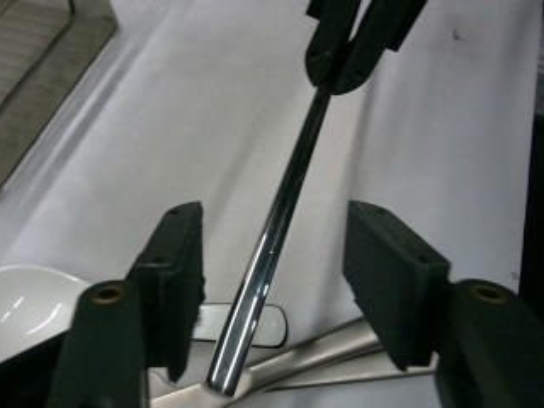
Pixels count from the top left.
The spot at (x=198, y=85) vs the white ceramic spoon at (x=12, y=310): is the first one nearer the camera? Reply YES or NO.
NO
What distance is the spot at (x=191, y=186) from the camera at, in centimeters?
18.7 cm
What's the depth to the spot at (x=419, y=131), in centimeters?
20.2 cm
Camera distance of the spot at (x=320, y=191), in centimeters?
18.6 cm
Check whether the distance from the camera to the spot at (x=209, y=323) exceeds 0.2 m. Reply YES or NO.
NO
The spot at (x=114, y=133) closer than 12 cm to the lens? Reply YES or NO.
NO
